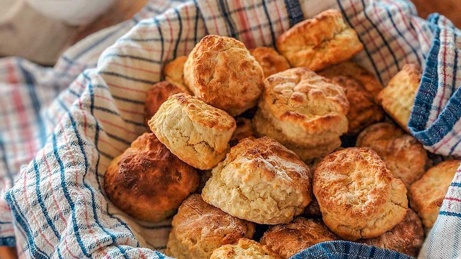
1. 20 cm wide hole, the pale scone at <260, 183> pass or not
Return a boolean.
True
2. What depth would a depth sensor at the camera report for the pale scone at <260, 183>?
40.6 cm
